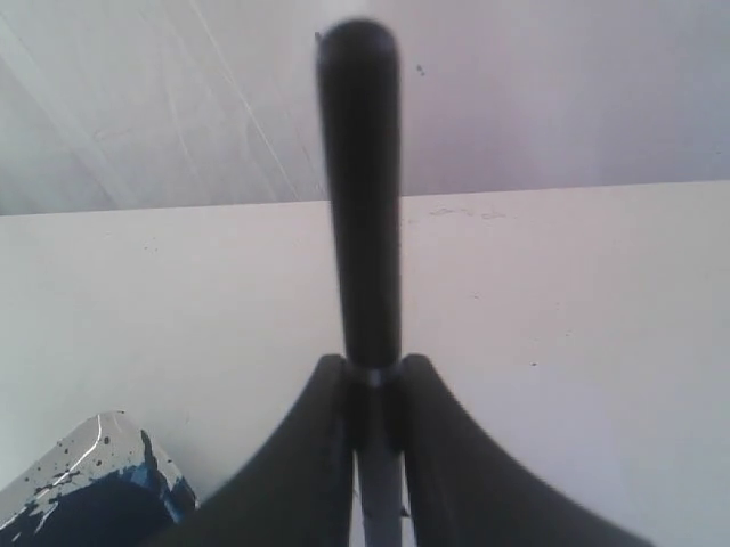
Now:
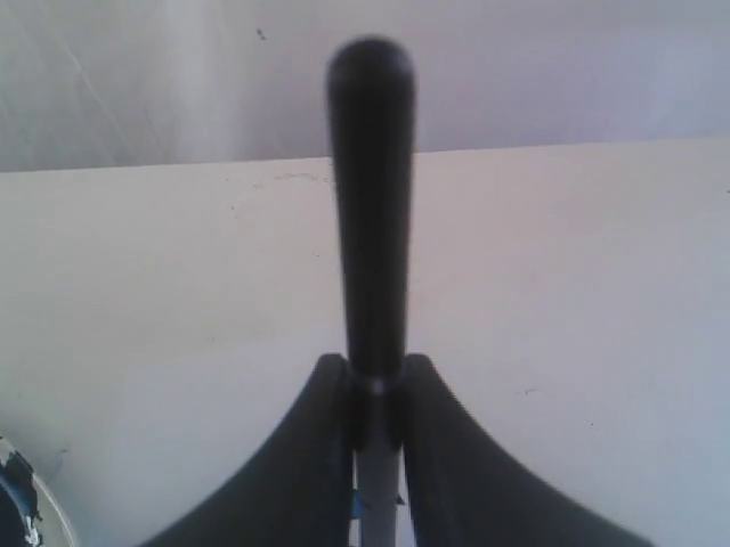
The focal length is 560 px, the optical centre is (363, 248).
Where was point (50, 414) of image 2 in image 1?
[213, 440]
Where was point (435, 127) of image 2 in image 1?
[606, 158]
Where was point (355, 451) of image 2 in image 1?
on the gripper
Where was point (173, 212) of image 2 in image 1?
[330, 247]
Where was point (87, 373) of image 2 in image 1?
[247, 402]
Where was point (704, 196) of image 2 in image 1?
out of view
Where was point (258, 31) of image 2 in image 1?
[417, 68]
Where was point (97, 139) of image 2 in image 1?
[263, 177]
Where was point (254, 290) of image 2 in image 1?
[408, 329]
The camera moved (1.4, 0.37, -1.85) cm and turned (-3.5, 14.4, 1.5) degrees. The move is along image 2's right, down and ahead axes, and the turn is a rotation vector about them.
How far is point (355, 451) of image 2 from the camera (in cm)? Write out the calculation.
Match in image 1: it moves with the camera, so can't triangulate
Estimated depth ≈ 11.4 cm
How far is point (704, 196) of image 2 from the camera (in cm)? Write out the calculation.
Match in image 1: out of view, so can't triangulate
Estimated depth ≈ 43.0 cm
